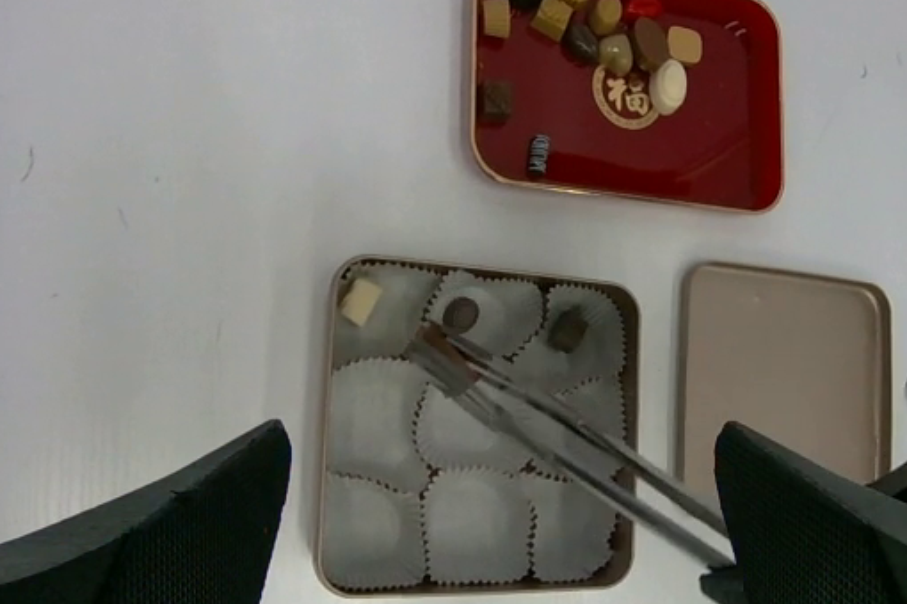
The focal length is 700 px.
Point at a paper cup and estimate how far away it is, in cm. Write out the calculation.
Location: (370, 523)
Opposite edges: (373, 482), (373, 588)
Size in the image = 588 - 482 = 106 px
Actual size: about 5.9 cm
Depth = focal length * actual size / size in the image = 700 * 5.9 / 106 = 39.0 cm
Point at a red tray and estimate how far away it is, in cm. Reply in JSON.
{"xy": [715, 153], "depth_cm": 51.5}
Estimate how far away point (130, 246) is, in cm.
38.7
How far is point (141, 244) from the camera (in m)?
0.389
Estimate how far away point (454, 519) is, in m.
0.409
